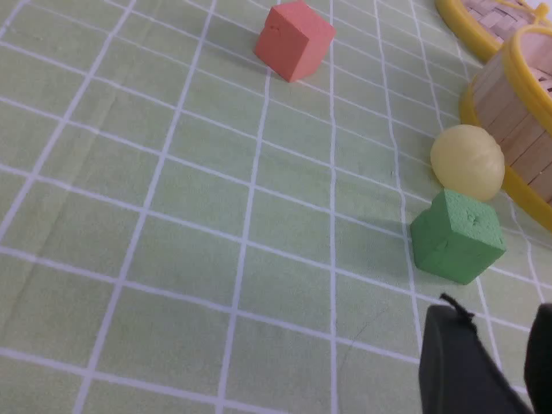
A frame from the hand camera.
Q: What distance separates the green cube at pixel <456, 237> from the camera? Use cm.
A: 26.8
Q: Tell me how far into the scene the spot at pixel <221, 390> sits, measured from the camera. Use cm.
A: 19.8
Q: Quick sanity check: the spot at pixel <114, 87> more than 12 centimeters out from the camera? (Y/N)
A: Y
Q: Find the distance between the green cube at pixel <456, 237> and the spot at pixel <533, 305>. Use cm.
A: 8.3
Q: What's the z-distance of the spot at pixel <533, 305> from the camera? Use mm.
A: 307
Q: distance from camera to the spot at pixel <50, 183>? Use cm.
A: 22.7
